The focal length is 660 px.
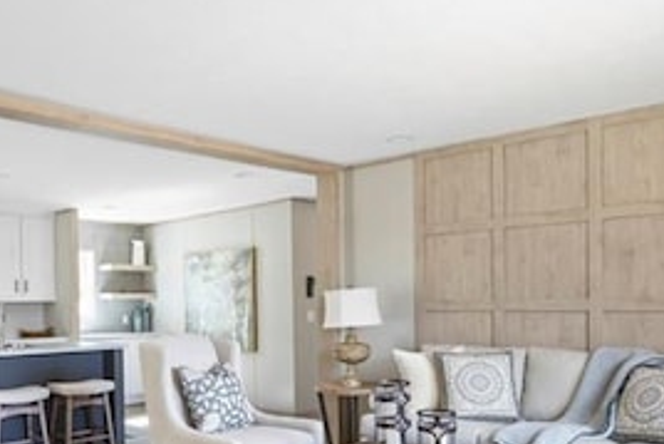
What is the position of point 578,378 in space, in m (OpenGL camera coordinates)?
(1.41, -0.96, -4.28)

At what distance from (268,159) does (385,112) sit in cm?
118

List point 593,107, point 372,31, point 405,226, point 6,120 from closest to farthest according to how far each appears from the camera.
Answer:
point 372,31 → point 6,120 → point 593,107 → point 405,226

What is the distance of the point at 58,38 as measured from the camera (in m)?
2.77

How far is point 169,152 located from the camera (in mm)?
4859

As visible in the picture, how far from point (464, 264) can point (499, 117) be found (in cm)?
107

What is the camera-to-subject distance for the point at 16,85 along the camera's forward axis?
325 centimetres

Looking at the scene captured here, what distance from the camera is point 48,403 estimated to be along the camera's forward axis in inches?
189

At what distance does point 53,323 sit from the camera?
23.8 ft

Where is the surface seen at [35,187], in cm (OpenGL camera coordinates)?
(-278, 34, -584)

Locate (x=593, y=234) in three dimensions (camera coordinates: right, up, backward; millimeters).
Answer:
(1569, -121, -4661)

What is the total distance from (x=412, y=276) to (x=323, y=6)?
2.92 meters

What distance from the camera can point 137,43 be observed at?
9.54ft

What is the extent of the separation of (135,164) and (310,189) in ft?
7.14

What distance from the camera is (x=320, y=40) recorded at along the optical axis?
308 cm

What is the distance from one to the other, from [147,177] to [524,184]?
9.80 feet

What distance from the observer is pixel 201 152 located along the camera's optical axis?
4641mm

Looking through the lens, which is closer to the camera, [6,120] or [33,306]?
[6,120]

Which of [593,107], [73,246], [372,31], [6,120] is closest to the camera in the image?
[372,31]

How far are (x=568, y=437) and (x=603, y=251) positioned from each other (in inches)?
56.3

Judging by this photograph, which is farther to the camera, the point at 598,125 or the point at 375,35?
the point at 598,125

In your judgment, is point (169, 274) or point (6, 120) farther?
point (169, 274)

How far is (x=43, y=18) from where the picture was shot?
8.46 feet
